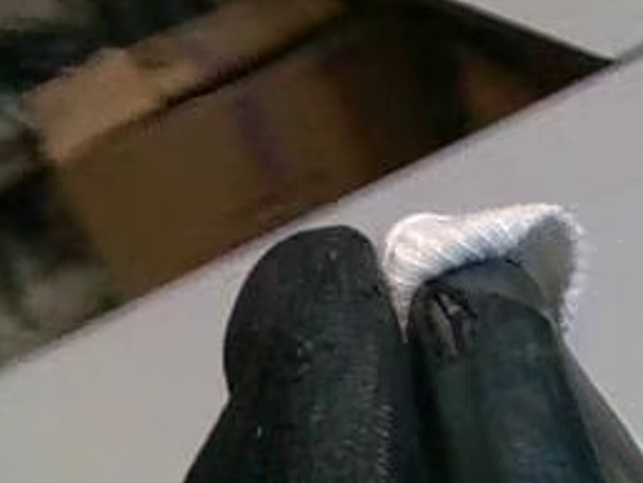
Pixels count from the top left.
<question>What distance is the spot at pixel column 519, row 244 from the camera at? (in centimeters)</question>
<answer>about 8.9 centimeters</answer>
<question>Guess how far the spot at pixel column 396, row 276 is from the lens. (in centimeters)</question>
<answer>about 8.7 centimeters</answer>
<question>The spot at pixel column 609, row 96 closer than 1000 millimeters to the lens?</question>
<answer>yes</answer>
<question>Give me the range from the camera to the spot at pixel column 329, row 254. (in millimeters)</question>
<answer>about 85 millimeters</answer>
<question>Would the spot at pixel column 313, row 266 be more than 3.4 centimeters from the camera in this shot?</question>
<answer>yes</answer>
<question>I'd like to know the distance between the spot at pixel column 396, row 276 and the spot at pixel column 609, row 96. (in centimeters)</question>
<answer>about 50.5 centimeters</answer>
